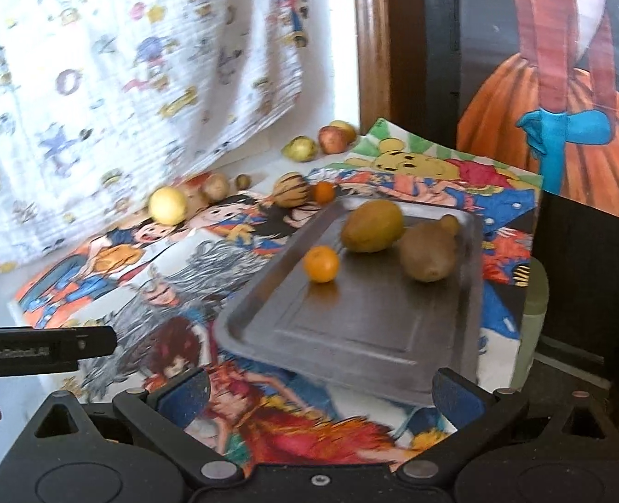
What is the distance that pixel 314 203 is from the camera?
0.479 m

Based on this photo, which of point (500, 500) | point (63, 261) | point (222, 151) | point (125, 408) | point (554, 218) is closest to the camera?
point (500, 500)

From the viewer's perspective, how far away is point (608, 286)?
0.688 metres

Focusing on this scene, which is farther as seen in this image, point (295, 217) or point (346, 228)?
point (295, 217)

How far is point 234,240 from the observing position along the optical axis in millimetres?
394

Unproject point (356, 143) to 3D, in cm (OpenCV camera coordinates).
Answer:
(10.1, -23.8, 72.7)

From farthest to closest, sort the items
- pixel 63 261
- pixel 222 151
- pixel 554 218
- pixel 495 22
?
pixel 554 218 > pixel 495 22 > pixel 222 151 > pixel 63 261

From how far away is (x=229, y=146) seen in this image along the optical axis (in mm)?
544

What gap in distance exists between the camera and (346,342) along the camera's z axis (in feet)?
0.834

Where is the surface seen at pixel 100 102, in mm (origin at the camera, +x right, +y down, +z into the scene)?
(-262, -194, 345)

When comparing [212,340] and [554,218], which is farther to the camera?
[554,218]

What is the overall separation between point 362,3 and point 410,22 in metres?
0.148

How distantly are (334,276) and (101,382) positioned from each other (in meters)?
0.221

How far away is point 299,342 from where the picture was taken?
0.257 metres

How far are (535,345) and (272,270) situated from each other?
70.0 centimetres

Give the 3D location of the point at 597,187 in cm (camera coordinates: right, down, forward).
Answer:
(70.2, -18.3, 61.8)

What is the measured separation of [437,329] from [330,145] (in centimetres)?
50.0

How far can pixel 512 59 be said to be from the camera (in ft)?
2.044

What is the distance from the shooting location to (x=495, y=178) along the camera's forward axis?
54.0 cm

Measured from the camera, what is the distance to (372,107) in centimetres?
70.8

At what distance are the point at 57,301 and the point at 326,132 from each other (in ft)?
1.828

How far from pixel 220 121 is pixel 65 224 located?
0.948ft

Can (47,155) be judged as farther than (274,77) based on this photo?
No
